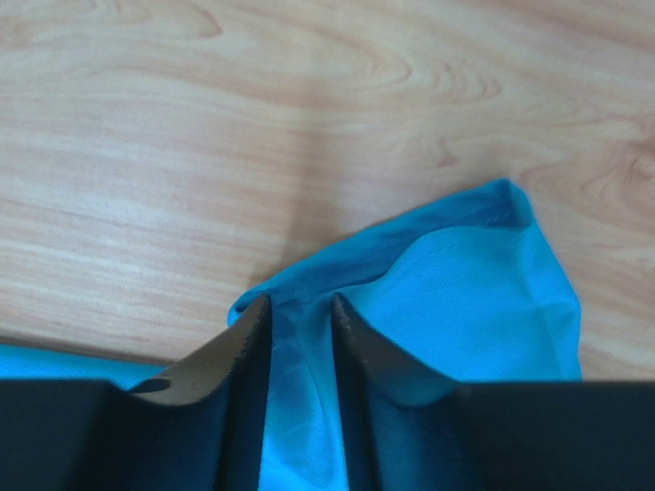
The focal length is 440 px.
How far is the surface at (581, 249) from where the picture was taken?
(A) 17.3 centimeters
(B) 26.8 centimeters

(A) 17.3 centimeters

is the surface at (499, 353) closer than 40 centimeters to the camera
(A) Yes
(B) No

(A) Yes

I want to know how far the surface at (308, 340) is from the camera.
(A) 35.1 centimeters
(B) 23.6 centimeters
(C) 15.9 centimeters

(C) 15.9 centimeters

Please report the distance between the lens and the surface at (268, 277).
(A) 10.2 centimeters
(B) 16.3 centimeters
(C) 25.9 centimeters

(B) 16.3 centimeters

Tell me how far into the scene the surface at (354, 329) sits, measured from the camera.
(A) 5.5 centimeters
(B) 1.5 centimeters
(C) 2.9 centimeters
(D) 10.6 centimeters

(D) 10.6 centimeters

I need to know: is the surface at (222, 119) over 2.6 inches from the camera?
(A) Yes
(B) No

(A) Yes

